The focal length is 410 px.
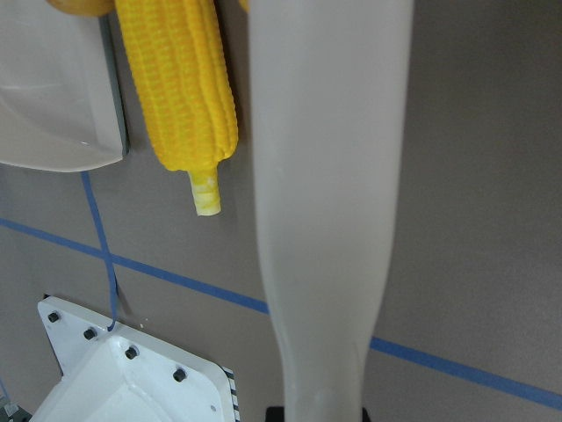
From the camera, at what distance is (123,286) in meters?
0.379

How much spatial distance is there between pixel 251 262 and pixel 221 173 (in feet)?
0.216

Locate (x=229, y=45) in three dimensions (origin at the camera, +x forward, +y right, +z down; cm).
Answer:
(22.2, -2.9, -9.0)

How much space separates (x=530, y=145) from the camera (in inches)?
6.78

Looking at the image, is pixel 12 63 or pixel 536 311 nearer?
pixel 536 311

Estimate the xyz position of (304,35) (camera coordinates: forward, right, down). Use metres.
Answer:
(0.146, 0.008, -0.063)

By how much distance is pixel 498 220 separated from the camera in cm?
19.1

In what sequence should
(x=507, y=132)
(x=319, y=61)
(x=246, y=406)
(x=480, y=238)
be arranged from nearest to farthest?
(x=319, y=61), (x=507, y=132), (x=480, y=238), (x=246, y=406)

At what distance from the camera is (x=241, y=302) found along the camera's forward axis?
1.004ft

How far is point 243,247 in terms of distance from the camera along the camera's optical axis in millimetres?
281

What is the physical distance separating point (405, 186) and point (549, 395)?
0.443ft

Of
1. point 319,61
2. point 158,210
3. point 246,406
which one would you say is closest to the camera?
point 319,61

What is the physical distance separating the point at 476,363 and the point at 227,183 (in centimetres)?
18.1

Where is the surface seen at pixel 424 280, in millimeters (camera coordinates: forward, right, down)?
(223, 78, 39)

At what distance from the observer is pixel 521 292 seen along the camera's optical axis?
0.653 ft

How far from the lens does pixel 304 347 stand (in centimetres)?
13.7

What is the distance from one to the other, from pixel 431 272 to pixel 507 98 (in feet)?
0.314

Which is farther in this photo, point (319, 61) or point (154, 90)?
point (154, 90)

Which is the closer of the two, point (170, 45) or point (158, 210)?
point (170, 45)

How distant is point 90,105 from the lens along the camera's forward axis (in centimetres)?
29.7

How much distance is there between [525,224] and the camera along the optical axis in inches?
7.31

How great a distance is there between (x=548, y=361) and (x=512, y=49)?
155 millimetres

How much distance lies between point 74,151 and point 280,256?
236 mm
